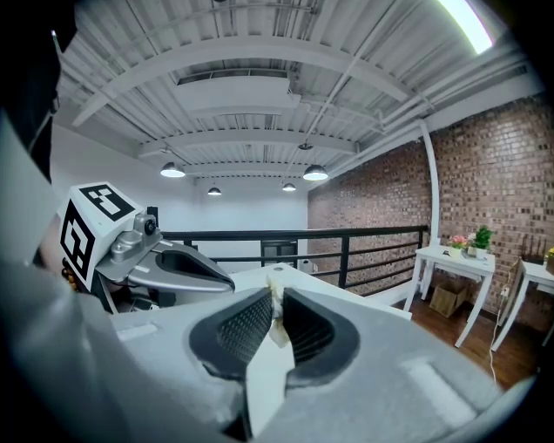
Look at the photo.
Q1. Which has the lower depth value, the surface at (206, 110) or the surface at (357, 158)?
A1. the surface at (206, 110)

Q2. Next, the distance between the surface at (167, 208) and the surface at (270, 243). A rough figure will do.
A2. My estimate is 14 ft.

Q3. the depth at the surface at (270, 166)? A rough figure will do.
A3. About 14 ft.

